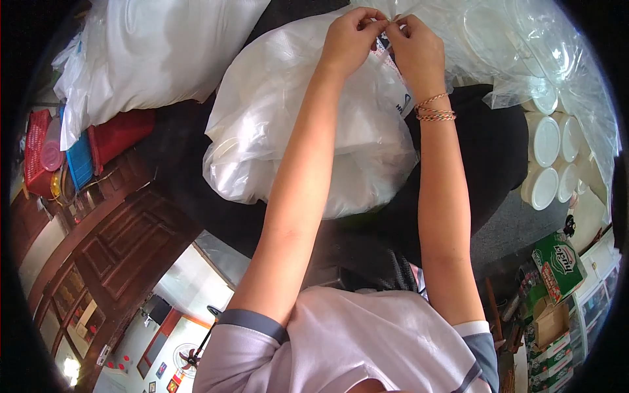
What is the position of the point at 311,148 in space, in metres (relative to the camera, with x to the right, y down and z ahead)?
(-0.008, -0.065, 0.234)

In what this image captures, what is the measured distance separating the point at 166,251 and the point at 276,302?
2.692ft

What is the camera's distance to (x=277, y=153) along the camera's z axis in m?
0.282

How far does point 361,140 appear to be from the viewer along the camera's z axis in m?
0.271

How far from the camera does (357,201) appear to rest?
1.315 ft

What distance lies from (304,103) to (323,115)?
2.9 cm

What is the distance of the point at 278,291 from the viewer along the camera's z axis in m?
0.203

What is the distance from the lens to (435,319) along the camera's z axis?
169 millimetres

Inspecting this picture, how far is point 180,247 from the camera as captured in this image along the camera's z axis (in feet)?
2.498

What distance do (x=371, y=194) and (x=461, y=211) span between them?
0.205 metres

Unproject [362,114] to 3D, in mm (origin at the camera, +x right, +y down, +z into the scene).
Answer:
(63, -128, 265)

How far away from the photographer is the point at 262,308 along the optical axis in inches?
7.13

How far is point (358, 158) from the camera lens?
36.2cm

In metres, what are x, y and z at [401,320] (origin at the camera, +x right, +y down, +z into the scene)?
(0.090, 0.127, 0.177)

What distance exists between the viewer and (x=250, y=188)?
0.341 metres

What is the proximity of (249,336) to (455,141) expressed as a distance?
0.310 meters

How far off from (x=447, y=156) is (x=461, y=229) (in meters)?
0.092
